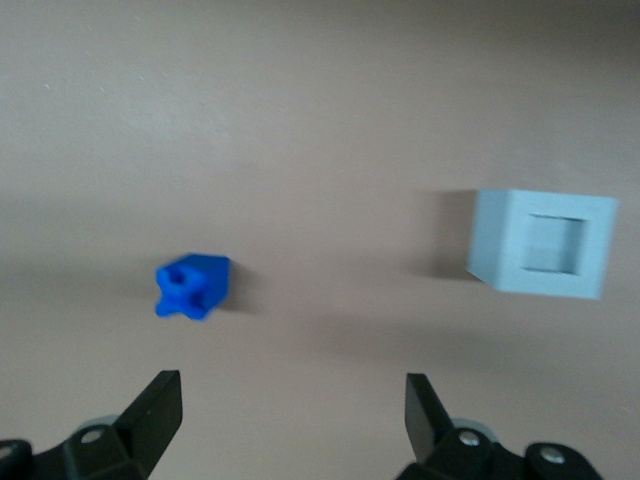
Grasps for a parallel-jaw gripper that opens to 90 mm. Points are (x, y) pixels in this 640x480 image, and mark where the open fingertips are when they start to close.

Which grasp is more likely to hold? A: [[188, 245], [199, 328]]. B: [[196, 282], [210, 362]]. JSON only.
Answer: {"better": "A", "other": "finger_hits_object"}

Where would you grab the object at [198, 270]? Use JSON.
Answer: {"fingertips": [[187, 321], [189, 251]]}

